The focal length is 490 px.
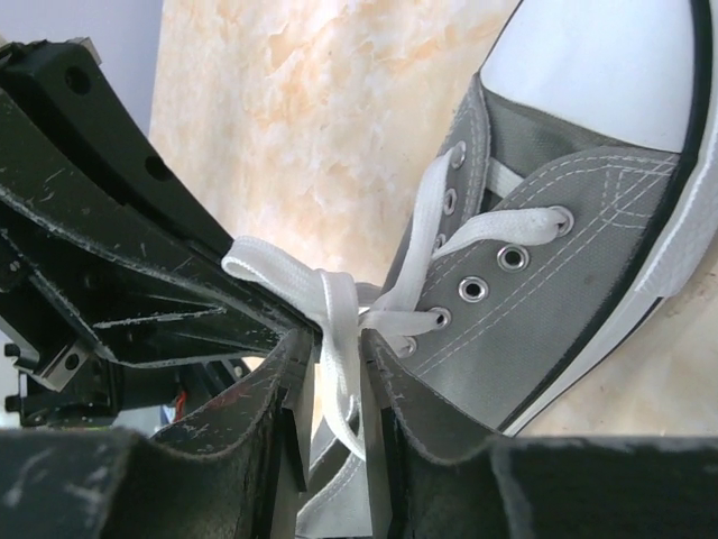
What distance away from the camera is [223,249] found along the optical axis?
15.8cm

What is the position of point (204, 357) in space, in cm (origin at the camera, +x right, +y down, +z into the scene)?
(-5.7, 3.2, 17.7)

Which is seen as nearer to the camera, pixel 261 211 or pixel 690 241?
pixel 690 241

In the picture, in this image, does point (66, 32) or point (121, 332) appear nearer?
point (121, 332)

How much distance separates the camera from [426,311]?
163 mm

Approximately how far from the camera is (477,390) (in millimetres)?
169

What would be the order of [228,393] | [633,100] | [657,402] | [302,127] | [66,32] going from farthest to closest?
1. [66,32]
2. [302,127]
3. [657,402]
4. [633,100]
5. [228,393]

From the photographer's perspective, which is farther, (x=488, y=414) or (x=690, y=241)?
(x=488, y=414)

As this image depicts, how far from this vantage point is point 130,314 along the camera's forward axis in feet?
0.545

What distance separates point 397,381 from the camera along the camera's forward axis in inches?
3.91

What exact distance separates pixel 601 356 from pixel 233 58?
384 millimetres

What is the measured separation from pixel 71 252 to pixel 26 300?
26mm

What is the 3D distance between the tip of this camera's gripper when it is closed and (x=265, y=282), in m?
0.028

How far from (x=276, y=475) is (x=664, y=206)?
0.393 feet

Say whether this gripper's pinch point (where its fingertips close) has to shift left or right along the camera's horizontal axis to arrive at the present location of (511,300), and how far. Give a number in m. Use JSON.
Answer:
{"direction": "right", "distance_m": 0.056}

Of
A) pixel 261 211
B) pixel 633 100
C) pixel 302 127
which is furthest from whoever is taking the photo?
pixel 261 211

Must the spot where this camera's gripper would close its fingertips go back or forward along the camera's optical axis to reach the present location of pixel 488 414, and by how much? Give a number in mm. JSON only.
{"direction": "forward", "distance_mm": 23}

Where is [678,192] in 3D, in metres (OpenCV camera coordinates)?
(0.085, -0.020, 0.130)

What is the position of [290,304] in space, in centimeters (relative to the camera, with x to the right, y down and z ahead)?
(-2.3, 1.2, 15.9)

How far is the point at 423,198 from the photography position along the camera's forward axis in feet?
0.524

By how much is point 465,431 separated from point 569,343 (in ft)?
0.306

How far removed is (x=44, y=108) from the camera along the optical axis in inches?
5.31

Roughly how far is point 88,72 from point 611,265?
0.164 meters

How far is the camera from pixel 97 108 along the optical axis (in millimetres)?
144

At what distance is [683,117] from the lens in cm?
12.4

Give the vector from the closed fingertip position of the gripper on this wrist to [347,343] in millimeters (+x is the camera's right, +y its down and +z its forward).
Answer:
(4, 2, 6)

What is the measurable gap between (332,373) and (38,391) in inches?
13.83
